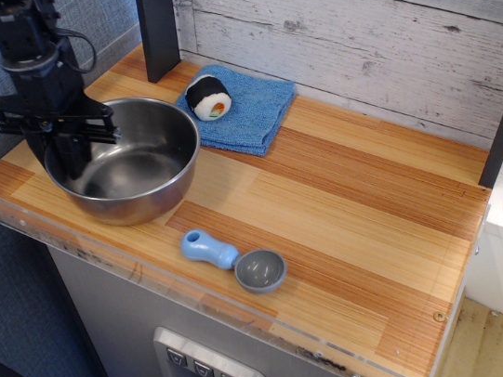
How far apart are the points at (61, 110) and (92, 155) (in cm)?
5.8
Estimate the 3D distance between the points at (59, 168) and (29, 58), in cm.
11.1
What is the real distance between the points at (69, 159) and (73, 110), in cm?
4.4
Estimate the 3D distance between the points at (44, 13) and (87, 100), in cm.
7.6
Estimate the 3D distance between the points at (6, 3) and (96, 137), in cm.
11.3
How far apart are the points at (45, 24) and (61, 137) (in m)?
0.09
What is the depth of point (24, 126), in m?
0.45
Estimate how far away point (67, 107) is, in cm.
43.7
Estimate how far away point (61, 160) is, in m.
0.48
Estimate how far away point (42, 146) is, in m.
0.45
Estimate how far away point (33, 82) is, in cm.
41.1
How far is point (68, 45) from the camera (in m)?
0.43
